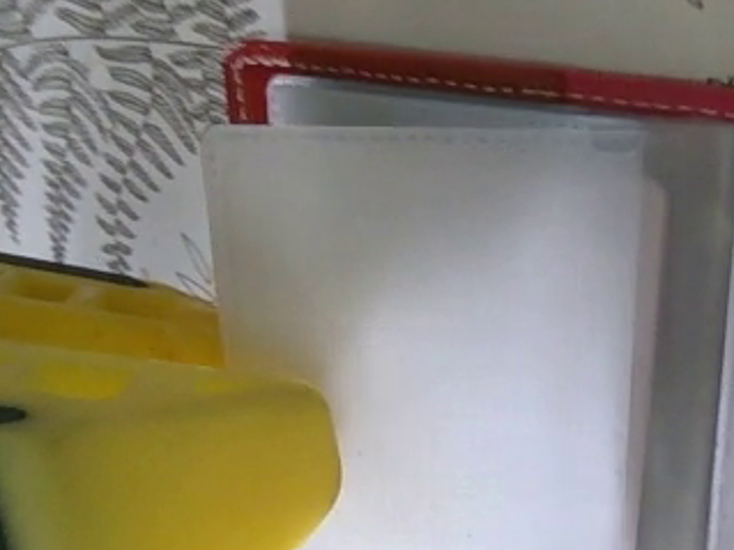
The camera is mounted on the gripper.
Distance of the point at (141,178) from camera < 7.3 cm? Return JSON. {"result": false}
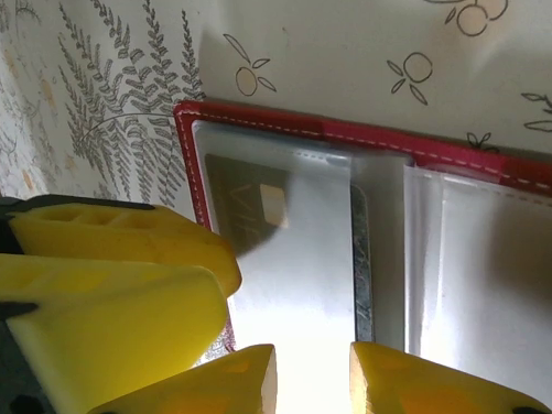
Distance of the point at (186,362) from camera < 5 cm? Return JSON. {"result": false}
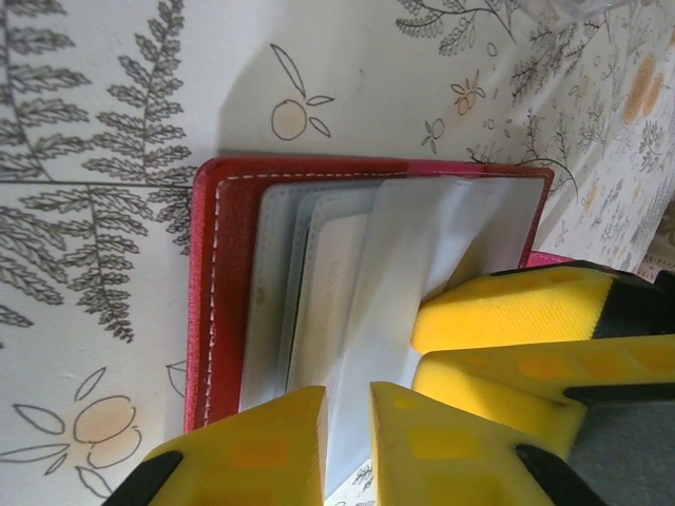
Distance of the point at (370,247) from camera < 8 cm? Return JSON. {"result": false}
